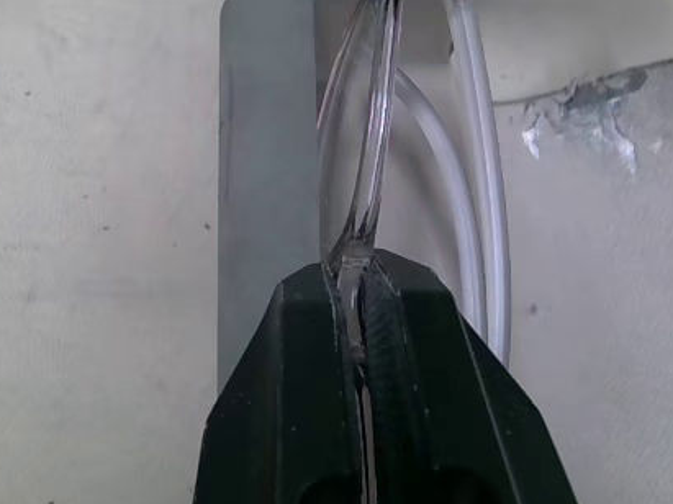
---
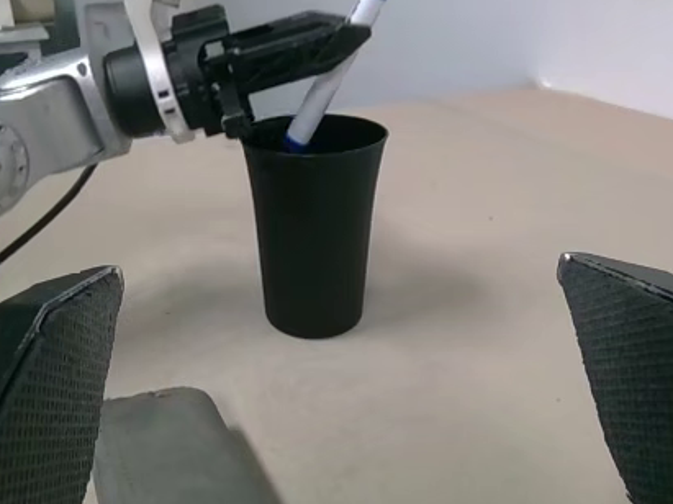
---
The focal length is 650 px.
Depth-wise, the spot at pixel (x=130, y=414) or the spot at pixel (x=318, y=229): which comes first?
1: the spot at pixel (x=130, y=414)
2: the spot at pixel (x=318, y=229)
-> 1
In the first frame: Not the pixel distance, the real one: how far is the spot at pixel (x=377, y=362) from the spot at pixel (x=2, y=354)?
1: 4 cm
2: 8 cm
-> 2
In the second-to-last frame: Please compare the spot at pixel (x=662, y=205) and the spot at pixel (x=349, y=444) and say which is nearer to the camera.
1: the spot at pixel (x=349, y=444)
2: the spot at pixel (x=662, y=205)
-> 1
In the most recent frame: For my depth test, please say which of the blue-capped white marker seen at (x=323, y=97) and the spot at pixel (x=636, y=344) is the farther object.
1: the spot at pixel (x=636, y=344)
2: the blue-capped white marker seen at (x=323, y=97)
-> 2
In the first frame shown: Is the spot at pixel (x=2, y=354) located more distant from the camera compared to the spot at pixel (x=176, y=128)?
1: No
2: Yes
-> 1
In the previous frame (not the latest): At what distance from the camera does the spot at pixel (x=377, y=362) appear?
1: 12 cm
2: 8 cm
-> 2
